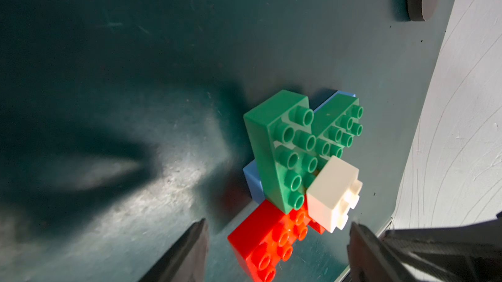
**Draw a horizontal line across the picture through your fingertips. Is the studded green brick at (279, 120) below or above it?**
above

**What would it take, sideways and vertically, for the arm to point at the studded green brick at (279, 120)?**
left 0.0 centimeters, up 4.2 centimeters

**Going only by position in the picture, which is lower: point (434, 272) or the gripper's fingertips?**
point (434, 272)

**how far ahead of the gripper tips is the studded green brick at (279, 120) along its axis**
2.8 centimeters

